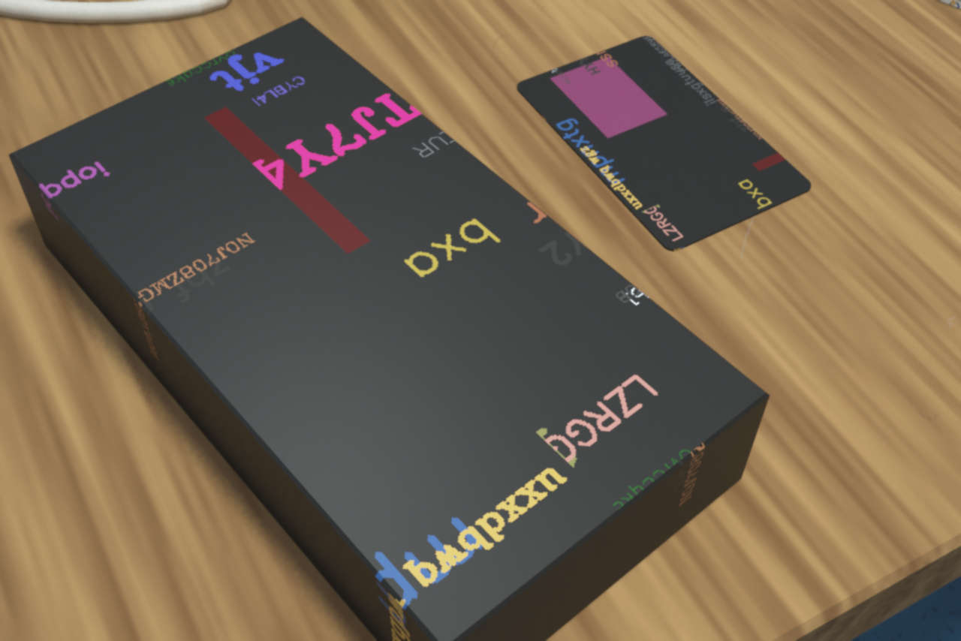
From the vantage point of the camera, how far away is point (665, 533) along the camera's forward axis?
27.0 centimetres

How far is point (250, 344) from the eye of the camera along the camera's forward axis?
0.265m

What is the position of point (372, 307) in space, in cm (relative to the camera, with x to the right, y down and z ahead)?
(-2.5, -0.3, 27.2)

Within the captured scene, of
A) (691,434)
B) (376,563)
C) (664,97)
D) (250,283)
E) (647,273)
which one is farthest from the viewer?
(664,97)

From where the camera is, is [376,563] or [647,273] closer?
[376,563]

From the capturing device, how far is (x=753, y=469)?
0.288 m

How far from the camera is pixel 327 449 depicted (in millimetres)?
247

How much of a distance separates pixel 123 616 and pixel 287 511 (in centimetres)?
4.4

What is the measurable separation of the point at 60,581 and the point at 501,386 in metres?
0.110

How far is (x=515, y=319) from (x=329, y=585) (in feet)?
0.244

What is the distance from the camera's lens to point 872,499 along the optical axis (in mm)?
283

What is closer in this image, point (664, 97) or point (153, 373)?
point (153, 373)

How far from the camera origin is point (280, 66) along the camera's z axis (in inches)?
12.93

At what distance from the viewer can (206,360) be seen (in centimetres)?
26.2

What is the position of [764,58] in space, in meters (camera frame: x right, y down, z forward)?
(0.095, -0.088, 0.391)

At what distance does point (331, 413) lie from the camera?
253 millimetres

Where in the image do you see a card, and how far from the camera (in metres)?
[663, 142], 0.362 metres

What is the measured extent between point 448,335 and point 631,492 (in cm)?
5.6
